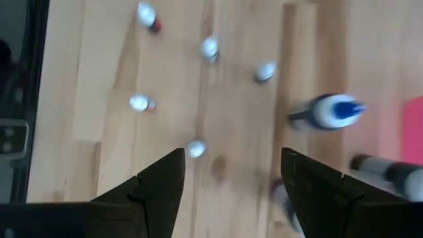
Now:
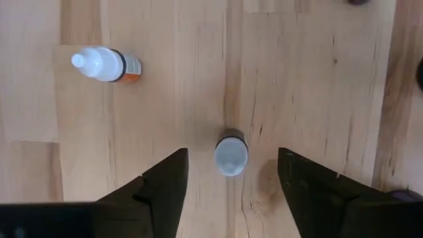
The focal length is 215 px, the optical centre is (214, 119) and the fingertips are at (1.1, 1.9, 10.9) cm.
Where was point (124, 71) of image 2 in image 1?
[148, 106]
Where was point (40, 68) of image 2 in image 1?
[100, 100]
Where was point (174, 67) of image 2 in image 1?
[172, 106]
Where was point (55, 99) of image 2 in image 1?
[105, 117]
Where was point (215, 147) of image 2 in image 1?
[189, 144]
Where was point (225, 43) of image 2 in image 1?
[198, 97]
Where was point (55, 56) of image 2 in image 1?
[109, 94]
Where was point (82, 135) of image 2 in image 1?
[117, 138]
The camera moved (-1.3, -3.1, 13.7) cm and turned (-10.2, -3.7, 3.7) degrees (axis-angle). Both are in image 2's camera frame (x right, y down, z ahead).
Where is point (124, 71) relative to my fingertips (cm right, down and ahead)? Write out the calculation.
In image 1: (148, 106)
Lens distortion: small
Without the rotation = (148, 106) rotated by (10.2, 3.7, -3.7) degrees = (160, 71)
Shift in x = 160 - 124 = 36 px
Pixels from centre = 160 - 214 = -54 px
Depth = (focal length * move right - pixels from centre * move ahead) / shift = (215 * (-1.3) - (-54) * 13.7) / 36 = (-279.5 - (-739.8)) / 36 = 460.3 / 36 = 12.8 cm
Right of the camera = (x - centre x) * depth / focal length = (124 - 214) * 12.8 / 215 = -5.4 cm
Down from the camera = (y - centre y) * depth / focal length = (71 - 119) * 12.8 / 215 = -2.9 cm
From the fingertips = (right, down, depth) - fingertips = (-5.4, -2.9, 12.8) - (1.1, 1.9, 10.9) = (-6.5, -4.8, 1.9) cm
Between the fingers? no
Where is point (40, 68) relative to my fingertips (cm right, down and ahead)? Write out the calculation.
In image 1: (100, 100)
Lens distortion: small
Without the rotation = (100, 100) rotated by (10.2, 3.7, -3.7) degrees = (112, 69)
Shift in x = 112 - 40 = 72 px
Pixels from centre = 112 - 214 = -102 px
Depth = (focal length * move right - pixels from centre * move ahead) / shift = (215 * (-1.3) - (-102) * 13.7) / 72 = (-279.5 - (-1397.4)) / 72 = 1117.9 / 72 = 15.5 cm
Right of the camera ≈ -12.7 cm
Down from the camera ≈ -3.8 cm
From the fingertips = (right, down, depth) - fingertips = (-12.7, -3.8, 15.5) - (1.1, 1.9, 10.9) = (-13.8, -5.7, 4.6) cm
Between the fingers? no
